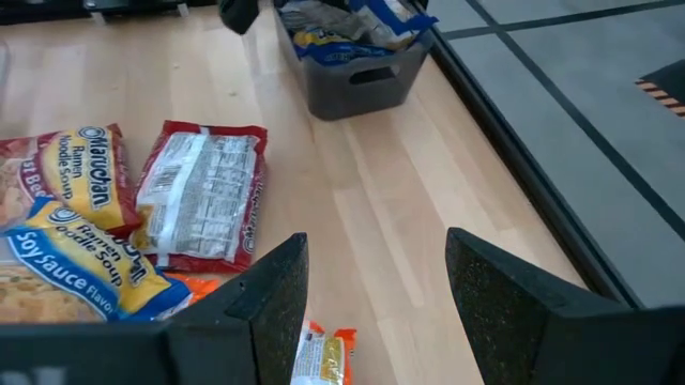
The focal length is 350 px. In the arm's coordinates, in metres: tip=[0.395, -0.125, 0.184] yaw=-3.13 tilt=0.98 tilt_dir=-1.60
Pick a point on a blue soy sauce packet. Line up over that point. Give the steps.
Blue soy sauce packet: at (74, 272)
Going straight down, the gripper lands at: (345, 350)
Error right in the image ≈ -0.178 m
Error up in the image ≈ 0.037 m
Image right, in the arm's axes = (cos(yaw), sin(yaw)) = (cos(-3.13), sin(-3.13)) = (-1.000, -0.012)
Image up, in the arm's axes = (-sin(yaw), cos(yaw)) = (0.012, -1.000)
Move = error right * image right + error up * image up = -0.178 * (-1.000, -0.012) + 0.037 * (0.012, -1.000) = (0.178, -0.035) m
Goal = tip + move = (0.395, -0.125) + (0.178, -0.035) = (0.573, -0.160) m
Length of the move = sqrt(0.178^2 + (-0.035)^2) = 0.181 m
Lined up already (within 0.02 m)? 0.181 >= 0.02, so no
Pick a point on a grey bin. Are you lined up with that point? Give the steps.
Grey bin: at (348, 65)
Going straight down, the gripper lands at: (345, 350)
Error right in the image ≈ 0.001 m
Error up in the image ≈ 0.240 m
Image right, in the arm's axes = (cos(yaw), sin(yaw)) = (cos(-3.13), sin(-3.13)) = (-1.000, -0.012)
Image up, in the arm's axes = (-sin(yaw), cos(yaw)) = (0.012, -1.000)
Move = error right * image right + error up * image up = 0.001 * (-1.000, -0.012) + 0.240 * (0.012, -1.000) = (0.002, -0.240) m
Goal = tip + move = (0.395, -0.125) + (0.002, -0.240) = (0.397, -0.365) m
Length of the move = sqrt(0.002^2 + (-0.240)^2) = 0.240 m
Lined up (within 0.02 m)? 0.240 >= 0.02, so no
